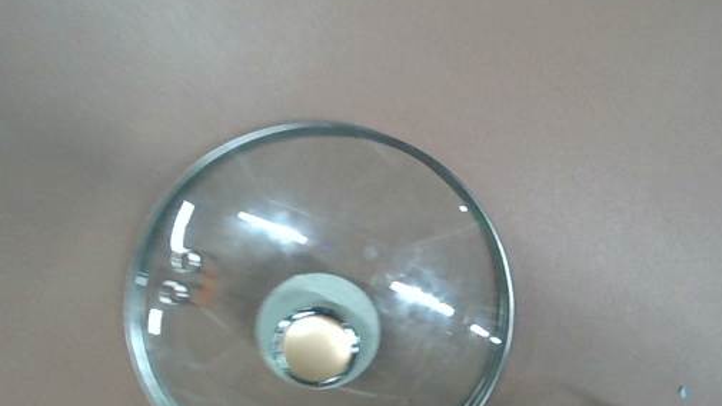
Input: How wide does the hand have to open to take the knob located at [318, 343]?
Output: 3.9 cm
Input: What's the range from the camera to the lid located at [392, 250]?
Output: 35.1 cm
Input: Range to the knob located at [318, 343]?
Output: 29.0 cm
